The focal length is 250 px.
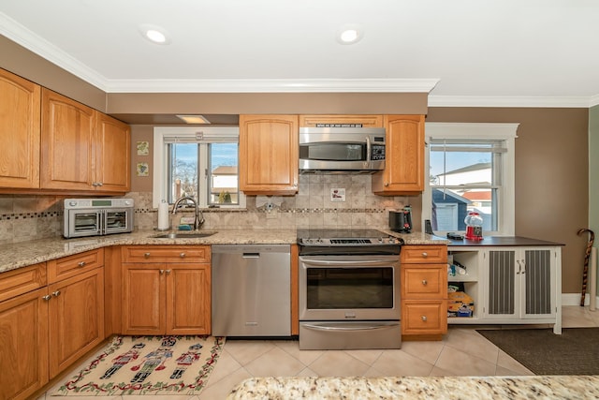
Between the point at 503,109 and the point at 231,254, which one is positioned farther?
the point at 503,109

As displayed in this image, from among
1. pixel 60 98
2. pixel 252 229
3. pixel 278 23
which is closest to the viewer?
pixel 278 23

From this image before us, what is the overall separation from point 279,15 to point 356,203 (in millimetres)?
1963

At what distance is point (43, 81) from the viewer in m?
1.90

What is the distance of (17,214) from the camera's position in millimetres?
2084

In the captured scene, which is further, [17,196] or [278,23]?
[17,196]

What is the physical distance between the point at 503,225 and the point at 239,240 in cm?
307

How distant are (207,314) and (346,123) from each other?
2227 mm

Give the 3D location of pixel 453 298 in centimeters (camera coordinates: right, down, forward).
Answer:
(151, 96, 242)

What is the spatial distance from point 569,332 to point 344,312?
7.38 feet

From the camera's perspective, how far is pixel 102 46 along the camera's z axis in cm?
192

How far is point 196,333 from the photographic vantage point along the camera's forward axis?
2.20m

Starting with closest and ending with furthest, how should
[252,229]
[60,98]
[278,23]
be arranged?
[278,23] < [60,98] < [252,229]

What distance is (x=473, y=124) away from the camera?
2898mm

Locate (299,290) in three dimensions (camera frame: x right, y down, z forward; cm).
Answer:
(0, 80, 216)

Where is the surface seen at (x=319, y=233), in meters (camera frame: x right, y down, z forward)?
(0.20, 0.34, 2.51)

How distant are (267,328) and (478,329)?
6.79 feet

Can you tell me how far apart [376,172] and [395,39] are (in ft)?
4.14

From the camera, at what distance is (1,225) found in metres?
1.96

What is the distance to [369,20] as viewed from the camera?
1.63 meters

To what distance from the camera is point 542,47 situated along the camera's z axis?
1.94 m

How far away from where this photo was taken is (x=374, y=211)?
2895mm

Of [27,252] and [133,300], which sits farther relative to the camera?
[133,300]
